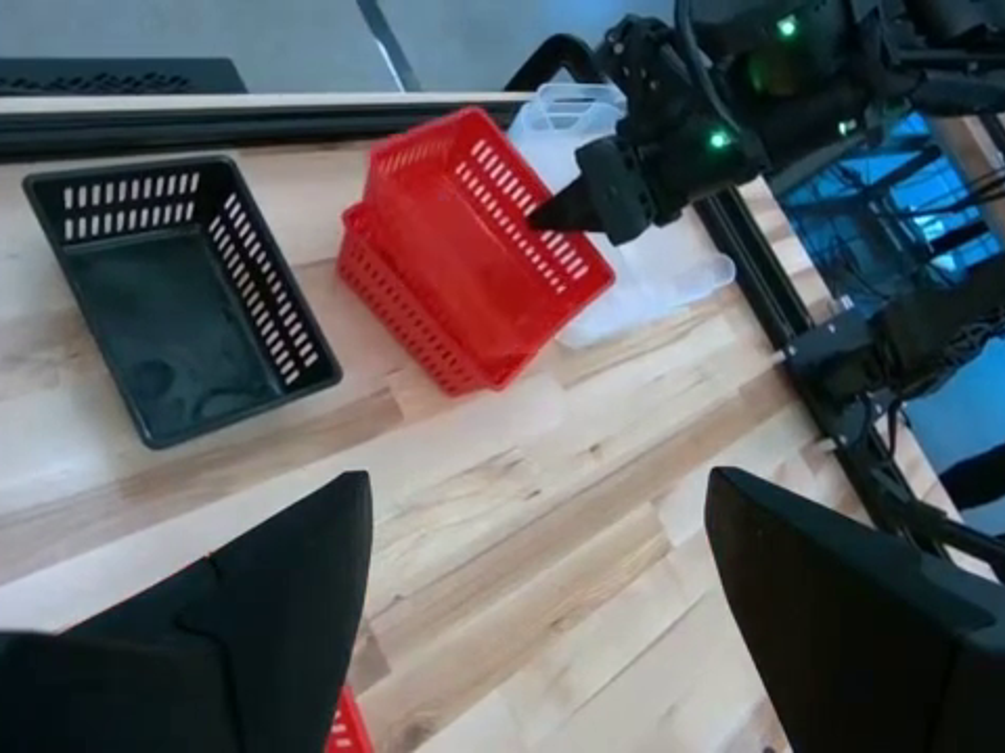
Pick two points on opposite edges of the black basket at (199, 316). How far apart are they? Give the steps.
Real size ≈ 11.3 cm
Opposite edges: (88, 325), (271, 237)
Size in the image = sqrt((271 - 88)^2 + (325 - 237)^2) = 203 px
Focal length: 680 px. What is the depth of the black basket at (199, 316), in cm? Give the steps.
Distance from the camera = focal length * real size / size in the image = 680 * 11.3 / 203 = 37.9 cm
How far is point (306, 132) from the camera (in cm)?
50.1
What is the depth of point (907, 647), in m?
0.06
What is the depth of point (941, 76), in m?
0.32
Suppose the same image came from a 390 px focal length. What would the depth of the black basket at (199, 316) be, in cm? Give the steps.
Distance from the camera = focal length * real size / size in the image = 390 * 11.3 / 203 = 21.7 cm
